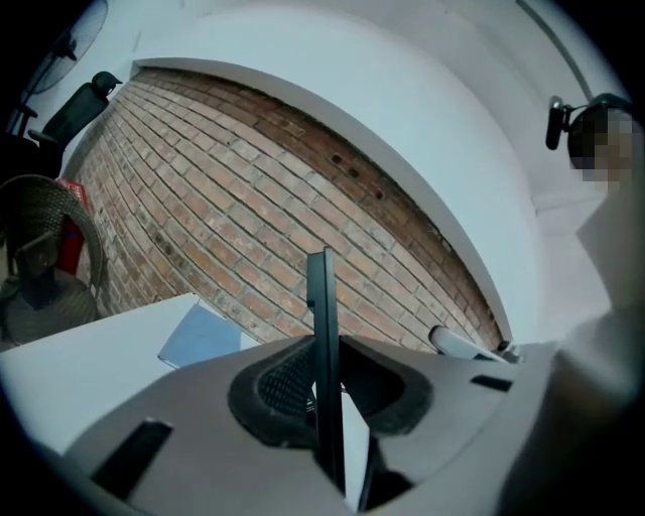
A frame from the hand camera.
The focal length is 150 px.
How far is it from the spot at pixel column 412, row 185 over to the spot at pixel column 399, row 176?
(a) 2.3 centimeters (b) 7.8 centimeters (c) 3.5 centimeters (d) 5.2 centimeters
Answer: (d)
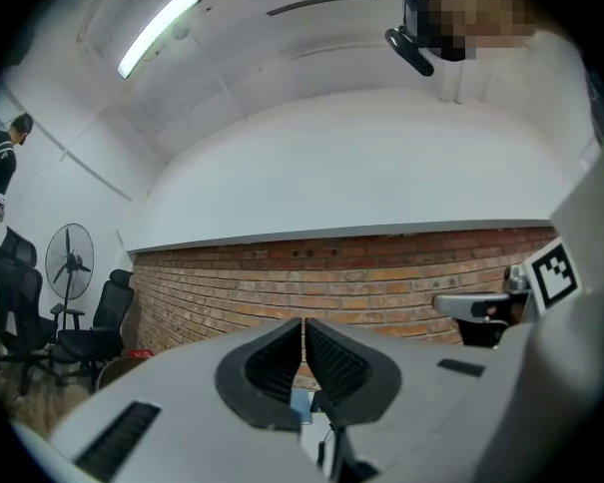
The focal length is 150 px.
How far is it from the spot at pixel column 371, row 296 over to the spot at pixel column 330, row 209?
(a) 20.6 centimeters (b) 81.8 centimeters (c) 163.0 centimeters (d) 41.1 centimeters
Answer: (d)
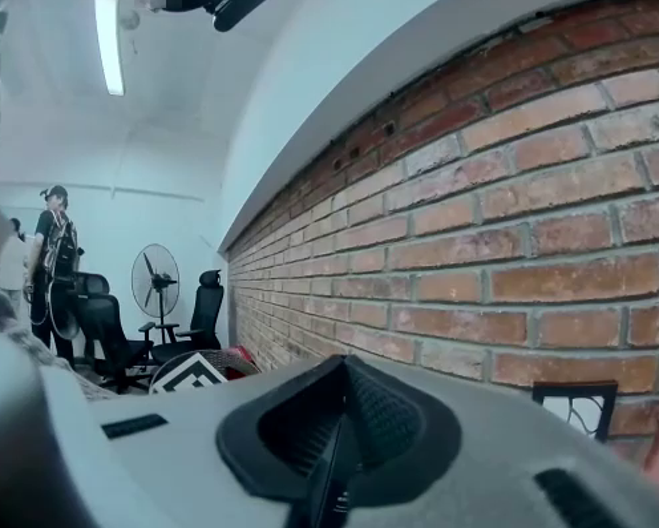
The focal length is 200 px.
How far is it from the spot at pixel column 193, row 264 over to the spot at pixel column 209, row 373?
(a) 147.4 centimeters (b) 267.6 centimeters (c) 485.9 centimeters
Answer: (b)
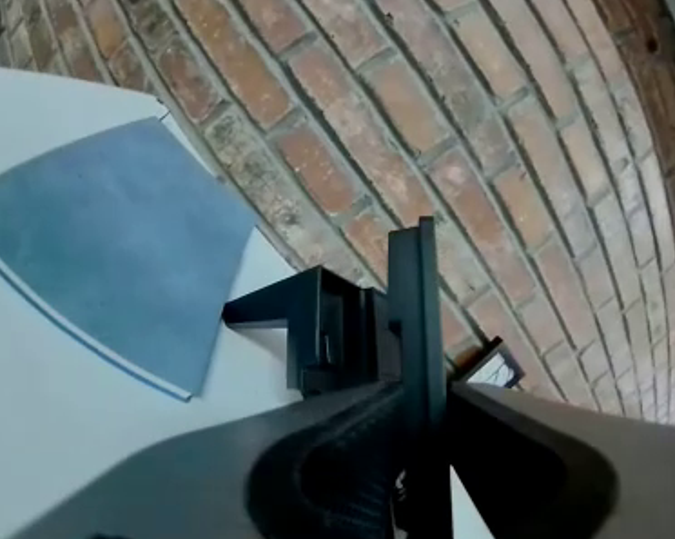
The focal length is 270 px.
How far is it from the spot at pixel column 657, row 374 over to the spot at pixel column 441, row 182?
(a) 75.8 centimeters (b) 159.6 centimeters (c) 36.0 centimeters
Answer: (a)
